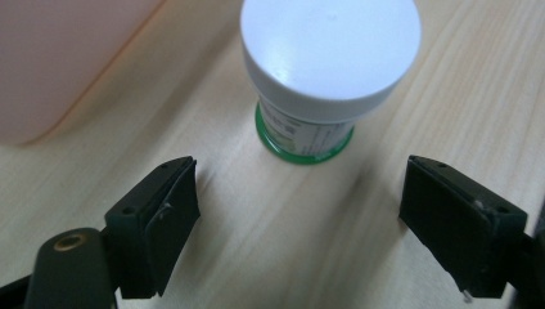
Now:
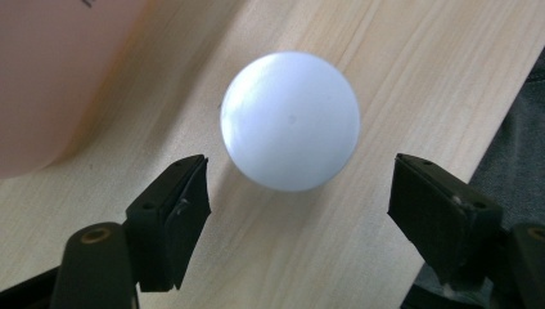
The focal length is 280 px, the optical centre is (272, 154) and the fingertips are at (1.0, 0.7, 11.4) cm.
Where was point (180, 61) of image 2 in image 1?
[198, 44]
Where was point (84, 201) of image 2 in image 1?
[66, 186]
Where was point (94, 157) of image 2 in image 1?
[89, 137]
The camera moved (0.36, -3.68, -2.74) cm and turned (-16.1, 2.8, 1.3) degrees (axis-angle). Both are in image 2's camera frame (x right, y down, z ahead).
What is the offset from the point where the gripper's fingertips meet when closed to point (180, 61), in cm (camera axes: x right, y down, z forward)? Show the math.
Same point in image 1: (198, 44)
Lens distortion: small
Without the rotation = (198, 44) rotated by (16.1, -2.8, -1.3) degrees = (165, -62)
Shift in y = -62 - 61 = -123 px
Pixels from centre = -62 - 154 = -216 px
Depth = (focal length * move down - pixels from centre * move ahead) / shift = (280 * (-3.68) - (-216) * (-2.74)) / (-123) = (-1030.4 - 591.84) / (-123) = -1622.24 / (-123) = 13.2 cm
Right of the camera = (x - centre x) * depth / focal length = (180 - 272) * 13.2 / 280 = -4.3 cm
Down from the camera = (y - centre y) * depth / focal length = (61 - 154) * 13.2 / 280 = -4.4 cm
Offset = (right, down, depth) - fingertips = (-4.3, -4.4, 13.2) - (1.0, 0.7, 11.4) = (-5.3, -5.1, 1.8) cm
Would the fingertips close on that exact spot? no
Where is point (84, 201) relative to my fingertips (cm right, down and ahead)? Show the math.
Same point in image 1: (66, 186)
Lens distortion: small
Without the rotation = (66, 186) rotated by (16.1, -2.8, -1.3) degrees = (43, 112)
Shift in y = 112 - 201 = -89 px
Pixels from centre = 112 - 154 = -42 px
Depth = (focal length * move down - pixels from centre * move ahead) / shift = (280 * (-3.68) - (-42) * (-2.74)) / (-89) = (-1030.4 - 115.08) / (-89) = -1145.48 / (-89) = 12.9 cm
Right of the camera = (x - centre x) * depth / focal length = (84 - 272) * 12.9 / 280 = -8.7 cm
Down from the camera = (y - centre y) * depth / focal length = (201 - 154) * 12.9 / 280 = 2.2 cm
Offset = (right, down, depth) - fingertips = (-8.7, 2.2, 12.9) - (1.0, 0.7, 11.4) = (-9.7, 1.5, 1.5) cm
Would the fingertips close on that exact spot? no
